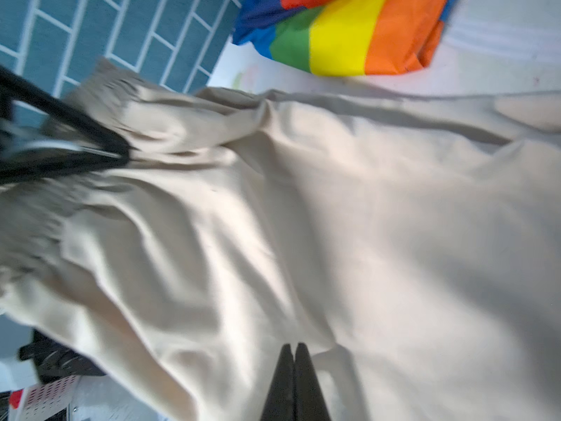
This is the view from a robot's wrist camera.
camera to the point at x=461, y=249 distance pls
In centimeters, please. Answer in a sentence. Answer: The distance from the camera to the point at x=461, y=249 is 14.9 centimetres.
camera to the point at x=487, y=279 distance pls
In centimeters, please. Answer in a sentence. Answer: The distance from the camera to the point at x=487, y=279 is 13.9 centimetres.
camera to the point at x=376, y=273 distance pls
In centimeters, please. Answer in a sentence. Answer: The distance from the camera to the point at x=376, y=273 is 17.2 centimetres.
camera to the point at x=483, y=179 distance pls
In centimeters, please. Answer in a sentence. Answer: The distance from the camera to the point at x=483, y=179 is 14.8 centimetres.
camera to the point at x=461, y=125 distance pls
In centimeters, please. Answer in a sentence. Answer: The distance from the camera to the point at x=461, y=125 is 16.1 centimetres.
